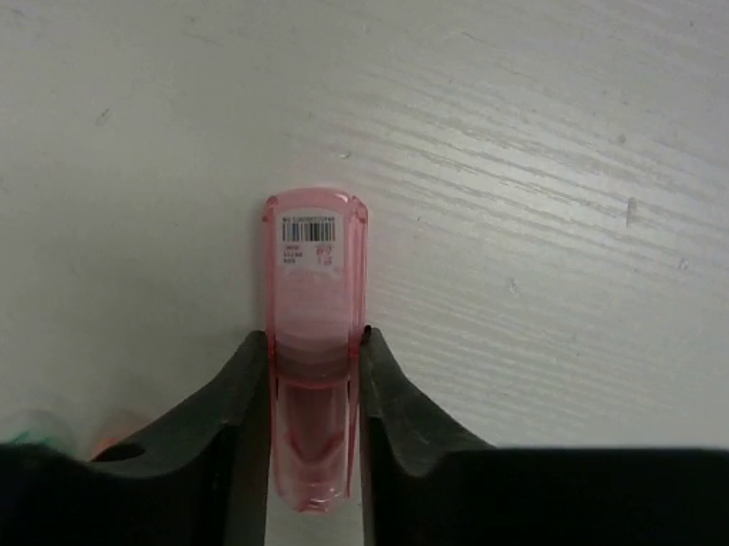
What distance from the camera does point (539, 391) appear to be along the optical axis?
0.514 feet

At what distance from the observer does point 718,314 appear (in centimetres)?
15.8

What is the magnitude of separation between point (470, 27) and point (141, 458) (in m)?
0.130

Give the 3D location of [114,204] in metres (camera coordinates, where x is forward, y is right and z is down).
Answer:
(0.145, -0.065, -0.018)

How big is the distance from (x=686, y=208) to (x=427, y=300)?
0.075 meters

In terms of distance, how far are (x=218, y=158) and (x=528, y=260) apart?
0.284 feet

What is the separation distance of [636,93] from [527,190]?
3.9cm

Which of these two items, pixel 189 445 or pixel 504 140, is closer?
pixel 189 445

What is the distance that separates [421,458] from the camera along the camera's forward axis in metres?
0.068

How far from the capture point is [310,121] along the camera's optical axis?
146 mm

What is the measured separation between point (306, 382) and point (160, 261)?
5.0cm

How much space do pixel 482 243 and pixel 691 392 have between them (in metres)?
0.073

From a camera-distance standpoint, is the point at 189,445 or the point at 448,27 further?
the point at 448,27

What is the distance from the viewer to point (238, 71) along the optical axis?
144 millimetres

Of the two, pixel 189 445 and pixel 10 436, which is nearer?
pixel 189 445

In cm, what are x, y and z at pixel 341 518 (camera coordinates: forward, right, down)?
(15.6, -0.6, 6.8)

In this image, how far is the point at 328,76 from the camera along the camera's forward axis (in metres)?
0.146

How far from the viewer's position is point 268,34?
144mm

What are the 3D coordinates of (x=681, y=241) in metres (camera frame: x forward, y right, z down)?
(0.156, 0.086, -0.009)

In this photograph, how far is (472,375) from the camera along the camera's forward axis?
0.508ft

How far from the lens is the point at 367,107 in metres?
0.147
